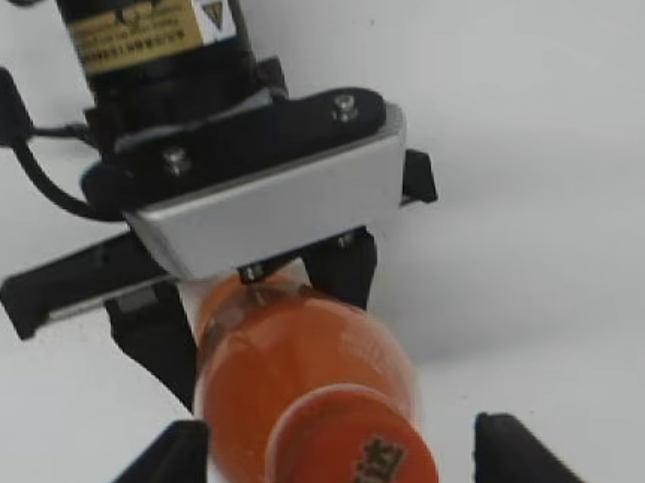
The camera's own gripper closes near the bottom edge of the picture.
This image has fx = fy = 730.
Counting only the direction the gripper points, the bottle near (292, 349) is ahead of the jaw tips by 4.7 cm.
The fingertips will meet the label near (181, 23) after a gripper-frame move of 4.4 cm to the left, 6.3 cm up and 12.7 cm forward.
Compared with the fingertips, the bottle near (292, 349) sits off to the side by 1.1 cm to the left.
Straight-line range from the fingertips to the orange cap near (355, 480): 0.2 cm.
